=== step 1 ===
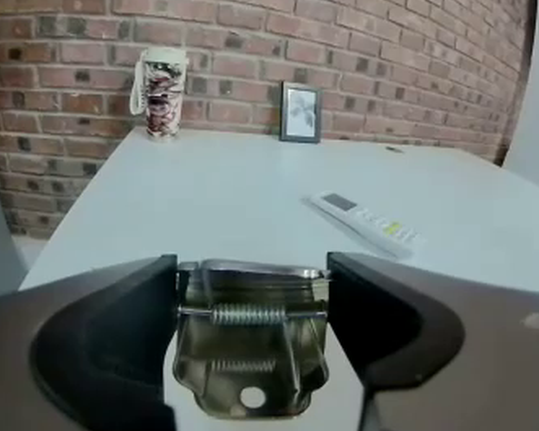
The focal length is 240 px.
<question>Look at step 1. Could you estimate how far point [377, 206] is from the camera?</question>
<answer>39.4 centimetres.</answer>
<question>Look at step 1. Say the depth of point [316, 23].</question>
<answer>48.8 centimetres.</answer>
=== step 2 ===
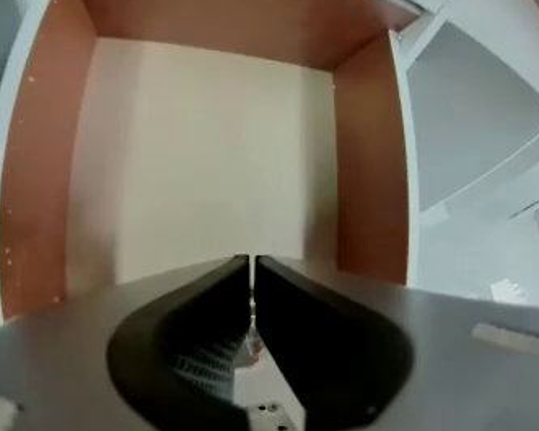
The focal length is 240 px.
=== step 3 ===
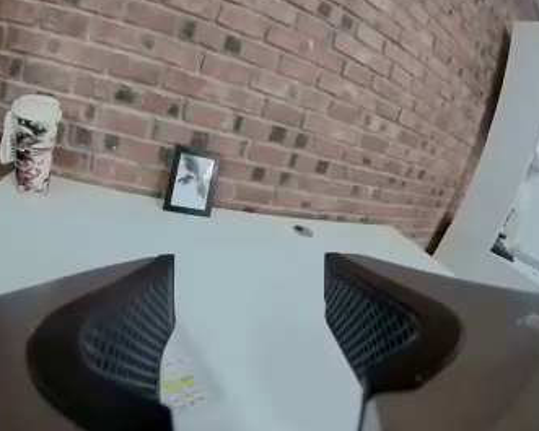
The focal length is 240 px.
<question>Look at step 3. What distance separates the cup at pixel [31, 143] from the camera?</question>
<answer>30.8 centimetres.</answer>
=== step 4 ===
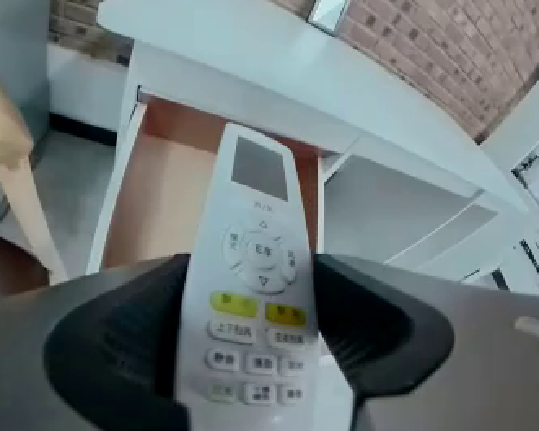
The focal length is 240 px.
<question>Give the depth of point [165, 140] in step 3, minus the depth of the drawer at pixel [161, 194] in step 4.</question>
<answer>14.0 centimetres.</answer>
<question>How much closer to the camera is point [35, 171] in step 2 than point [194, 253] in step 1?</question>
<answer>11.5 centimetres.</answer>
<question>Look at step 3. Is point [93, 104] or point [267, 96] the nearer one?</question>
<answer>Point [93, 104].</answer>
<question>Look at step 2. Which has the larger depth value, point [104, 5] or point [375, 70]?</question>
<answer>Point [375, 70].</answer>
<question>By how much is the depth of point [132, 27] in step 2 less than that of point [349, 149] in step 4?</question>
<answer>18.9 centimetres.</answer>
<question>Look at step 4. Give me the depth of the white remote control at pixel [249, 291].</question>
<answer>8.8 centimetres.</answer>
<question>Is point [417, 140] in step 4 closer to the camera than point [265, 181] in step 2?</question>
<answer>No.</answer>
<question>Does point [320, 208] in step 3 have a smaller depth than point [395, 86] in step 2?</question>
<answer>No.</answer>
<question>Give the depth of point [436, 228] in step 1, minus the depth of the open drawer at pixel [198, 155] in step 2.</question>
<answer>13.2 centimetres.</answer>
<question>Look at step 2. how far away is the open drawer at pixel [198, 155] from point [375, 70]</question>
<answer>19.5 centimetres.</answer>
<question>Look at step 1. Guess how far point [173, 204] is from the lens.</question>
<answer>30.0 centimetres.</answer>
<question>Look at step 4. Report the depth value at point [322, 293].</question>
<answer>9.5 centimetres.</answer>
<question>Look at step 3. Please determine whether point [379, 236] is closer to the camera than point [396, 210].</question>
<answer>Yes.</answer>
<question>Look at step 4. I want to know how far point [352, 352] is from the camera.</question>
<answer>8.2 centimetres.</answer>
